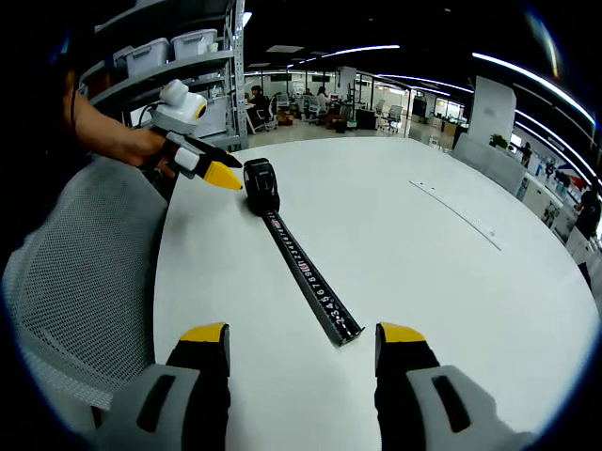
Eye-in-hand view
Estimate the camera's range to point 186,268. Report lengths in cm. 24.2
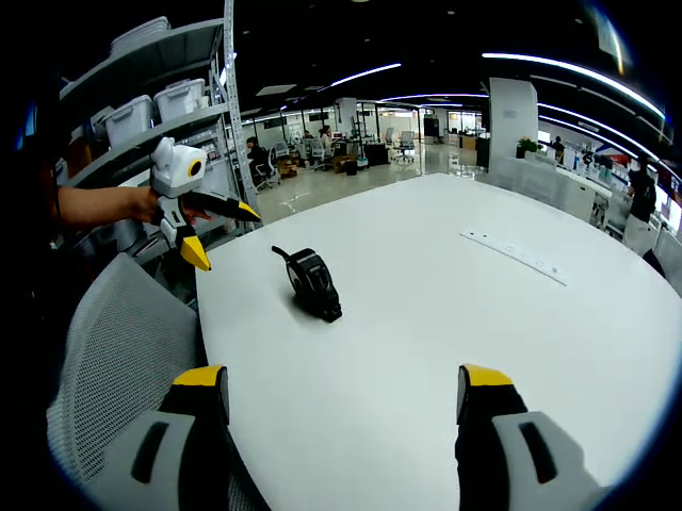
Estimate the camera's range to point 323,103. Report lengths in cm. 526.7
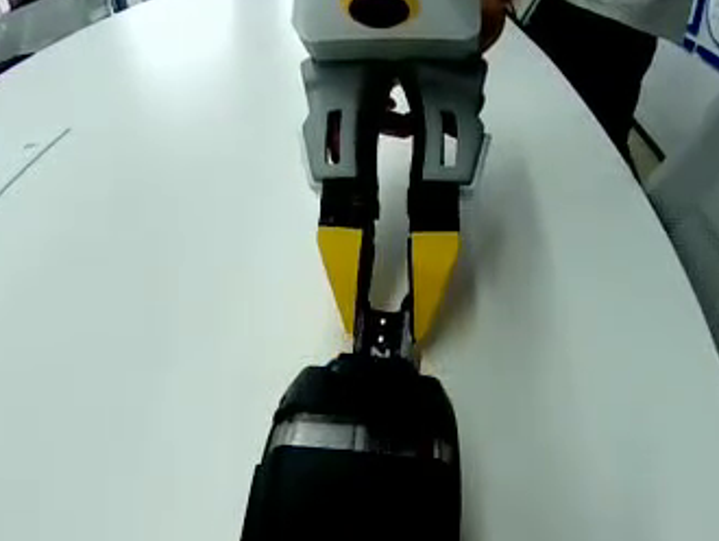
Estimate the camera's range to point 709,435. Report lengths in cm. 17.4
